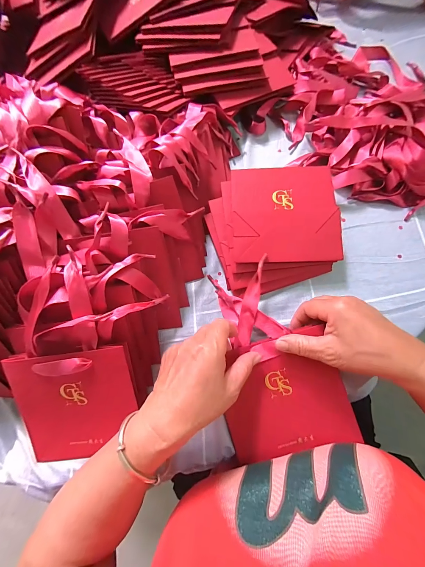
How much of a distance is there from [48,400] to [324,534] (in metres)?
0.291

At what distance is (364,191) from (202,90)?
30.1cm

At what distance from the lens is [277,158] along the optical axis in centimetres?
41.4

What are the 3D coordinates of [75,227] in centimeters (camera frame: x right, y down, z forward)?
(-16.3, -6.6, 29.6)

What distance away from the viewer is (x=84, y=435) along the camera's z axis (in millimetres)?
291

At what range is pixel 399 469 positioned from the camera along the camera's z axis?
20.8 centimetres

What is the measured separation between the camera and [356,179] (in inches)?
14.31

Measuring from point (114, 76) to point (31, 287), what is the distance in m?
0.354

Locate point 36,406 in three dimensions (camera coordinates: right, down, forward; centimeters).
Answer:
(-20.1, 14.1, 28.0)

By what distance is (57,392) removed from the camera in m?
0.276

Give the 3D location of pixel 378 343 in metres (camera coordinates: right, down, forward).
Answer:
(0.150, 0.055, 0.217)

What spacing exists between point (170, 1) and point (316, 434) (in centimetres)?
67.4

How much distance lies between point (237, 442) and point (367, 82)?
616 mm

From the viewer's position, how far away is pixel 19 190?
0.886ft

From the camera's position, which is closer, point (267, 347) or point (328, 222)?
point (267, 347)

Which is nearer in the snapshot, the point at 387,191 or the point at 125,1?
the point at 387,191

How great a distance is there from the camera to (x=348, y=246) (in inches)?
13.60

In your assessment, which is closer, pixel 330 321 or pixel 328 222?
pixel 330 321

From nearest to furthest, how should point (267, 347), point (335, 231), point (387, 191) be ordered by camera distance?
point (267, 347)
point (335, 231)
point (387, 191)

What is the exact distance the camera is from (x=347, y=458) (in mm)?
219

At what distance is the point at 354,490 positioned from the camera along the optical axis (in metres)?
0.194

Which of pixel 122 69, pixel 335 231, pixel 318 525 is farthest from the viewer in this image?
pixel 122 69

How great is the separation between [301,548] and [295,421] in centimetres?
11.1
